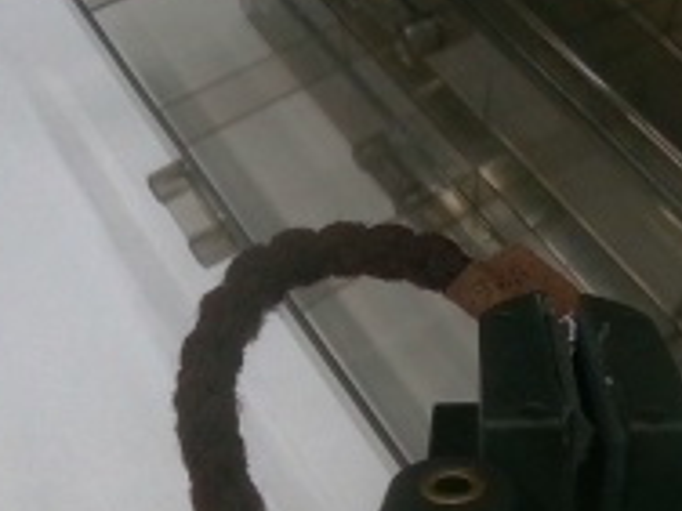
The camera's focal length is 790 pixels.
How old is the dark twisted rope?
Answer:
The photo can't show how old the rope is.
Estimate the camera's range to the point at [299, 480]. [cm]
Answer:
23.1 cm
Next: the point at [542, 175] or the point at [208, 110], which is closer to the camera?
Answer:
The point at [542, 175]
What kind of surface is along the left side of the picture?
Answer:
A plain, smooth white surface
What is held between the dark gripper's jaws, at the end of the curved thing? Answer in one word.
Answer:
Tag
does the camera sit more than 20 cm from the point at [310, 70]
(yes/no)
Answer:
Yes
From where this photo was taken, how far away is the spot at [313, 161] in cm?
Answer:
29.8 cm
